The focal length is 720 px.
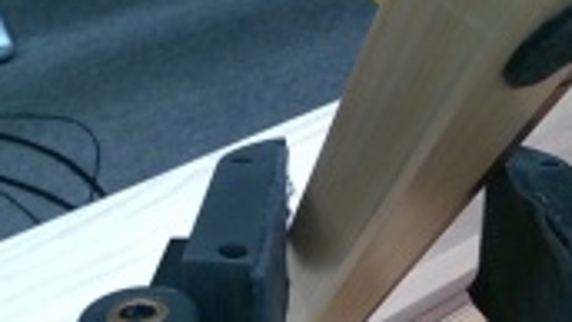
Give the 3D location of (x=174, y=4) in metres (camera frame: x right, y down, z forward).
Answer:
(-0.286, -0.405, 1.893)

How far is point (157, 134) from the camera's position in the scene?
1501 mm

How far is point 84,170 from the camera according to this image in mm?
1423

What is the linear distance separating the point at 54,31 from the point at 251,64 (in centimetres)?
50.3

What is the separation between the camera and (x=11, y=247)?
1.370 feet

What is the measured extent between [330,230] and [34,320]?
12.71 inches

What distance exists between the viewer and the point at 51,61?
5.571 feet

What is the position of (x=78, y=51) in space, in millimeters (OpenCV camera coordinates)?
(-486, -258, 1728)

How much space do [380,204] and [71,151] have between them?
4.764 ft

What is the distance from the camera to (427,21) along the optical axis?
0.07 metres

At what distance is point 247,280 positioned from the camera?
76 millimetres

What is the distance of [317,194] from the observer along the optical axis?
0.315ft

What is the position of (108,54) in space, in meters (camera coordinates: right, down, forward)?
(-0.414, -0.249, 1.720)

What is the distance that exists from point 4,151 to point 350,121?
1.50m

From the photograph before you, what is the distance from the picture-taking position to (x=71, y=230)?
1.399 ft

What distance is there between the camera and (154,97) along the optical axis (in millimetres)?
1596

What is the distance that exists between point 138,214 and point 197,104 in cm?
115.4
